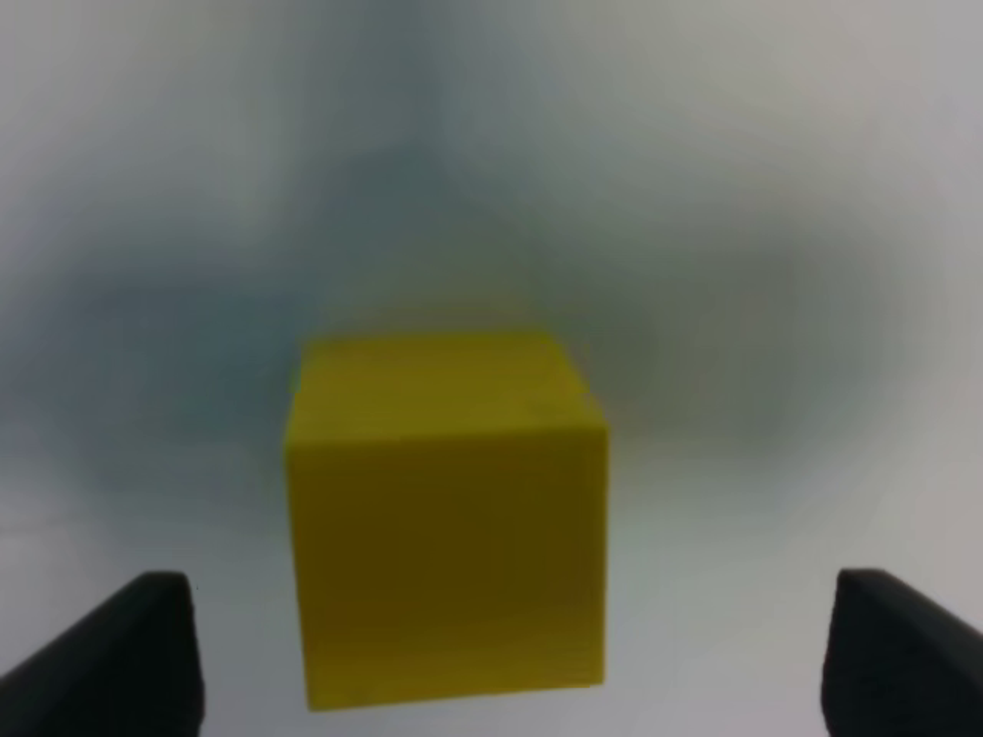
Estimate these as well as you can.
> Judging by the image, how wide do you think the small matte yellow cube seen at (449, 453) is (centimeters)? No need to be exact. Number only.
4
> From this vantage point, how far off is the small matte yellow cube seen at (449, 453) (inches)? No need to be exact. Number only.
5
